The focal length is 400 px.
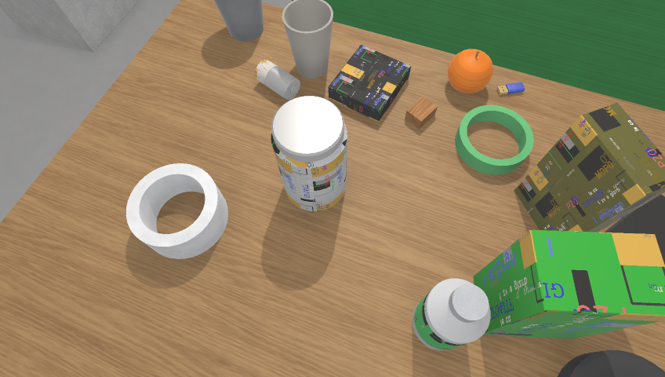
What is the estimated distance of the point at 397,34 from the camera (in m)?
1.085

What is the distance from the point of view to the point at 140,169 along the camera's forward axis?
0.540 metres

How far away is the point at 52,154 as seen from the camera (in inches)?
60.34

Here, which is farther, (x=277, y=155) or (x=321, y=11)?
(x=321, y=11)

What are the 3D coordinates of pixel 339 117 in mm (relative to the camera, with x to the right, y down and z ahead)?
(7, -71, 403)

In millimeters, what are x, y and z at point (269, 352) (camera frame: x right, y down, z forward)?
(-69, 178, 435)

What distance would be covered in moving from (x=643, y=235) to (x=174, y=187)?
1.598ft

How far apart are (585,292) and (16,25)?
2.368 m

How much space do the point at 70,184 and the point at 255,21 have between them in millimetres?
348

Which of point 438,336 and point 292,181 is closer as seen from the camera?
point 438,336

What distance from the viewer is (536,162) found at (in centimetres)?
53.1

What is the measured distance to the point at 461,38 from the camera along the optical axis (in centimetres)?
101.8

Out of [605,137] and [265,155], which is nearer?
[605,137]

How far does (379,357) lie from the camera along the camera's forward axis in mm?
431

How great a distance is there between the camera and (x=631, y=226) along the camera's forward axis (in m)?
0.481

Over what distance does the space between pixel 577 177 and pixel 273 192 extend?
0.344 m

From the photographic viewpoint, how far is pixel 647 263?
311 mm
